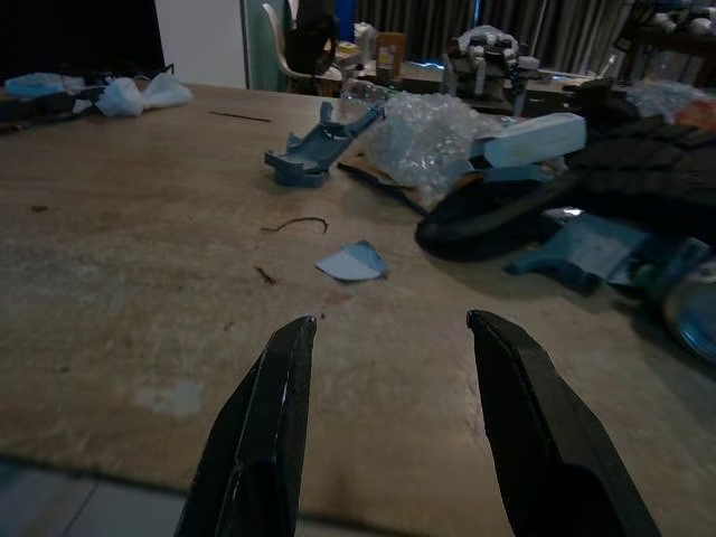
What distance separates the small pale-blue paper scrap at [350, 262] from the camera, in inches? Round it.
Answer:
11
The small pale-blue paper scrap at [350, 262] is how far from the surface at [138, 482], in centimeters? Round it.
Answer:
17
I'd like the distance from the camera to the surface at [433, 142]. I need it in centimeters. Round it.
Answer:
38
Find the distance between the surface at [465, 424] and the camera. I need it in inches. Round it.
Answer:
7
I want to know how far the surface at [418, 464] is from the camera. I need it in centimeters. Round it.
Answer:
16
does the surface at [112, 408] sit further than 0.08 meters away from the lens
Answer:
yes
